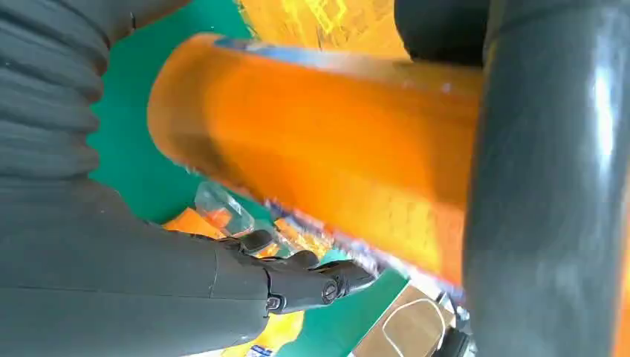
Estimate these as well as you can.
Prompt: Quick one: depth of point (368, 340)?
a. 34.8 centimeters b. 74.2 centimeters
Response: b. 74.2 centimeters

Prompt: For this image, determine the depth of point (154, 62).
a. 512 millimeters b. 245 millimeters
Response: b. 245 millimeters

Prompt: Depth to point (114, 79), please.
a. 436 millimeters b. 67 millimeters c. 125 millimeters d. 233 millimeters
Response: d. 233 millimeters

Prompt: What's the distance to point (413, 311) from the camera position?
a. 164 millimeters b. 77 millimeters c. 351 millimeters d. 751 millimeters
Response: d. 751 millimeters

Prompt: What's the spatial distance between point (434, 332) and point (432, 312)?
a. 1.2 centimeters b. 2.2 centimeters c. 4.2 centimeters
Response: c. 4.2 centimeters

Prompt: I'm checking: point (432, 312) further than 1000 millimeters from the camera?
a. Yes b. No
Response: b. No

